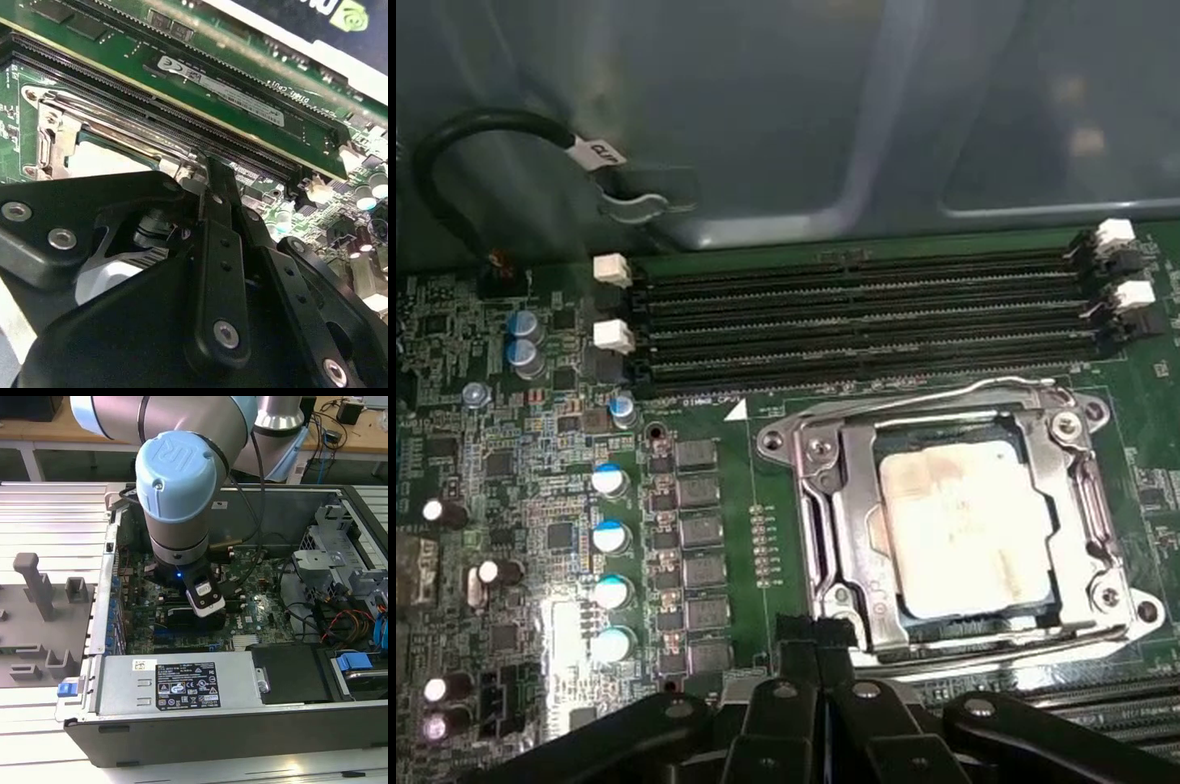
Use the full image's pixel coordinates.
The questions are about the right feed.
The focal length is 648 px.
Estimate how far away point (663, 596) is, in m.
0.17
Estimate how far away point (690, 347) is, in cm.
18.8
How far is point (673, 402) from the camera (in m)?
0.19
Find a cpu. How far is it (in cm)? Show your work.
Position in the image: (974, 532)
Opposite edges: (953, 443), (984, 614)
Span in pixels = √((984 - 953)² + (614 - 443)²) = 174 px
Physical span ≈ 4.5 cm
Depth = focal length × physical span / span in pixels = 648 × 4.5 / 174 = 16.8 cm
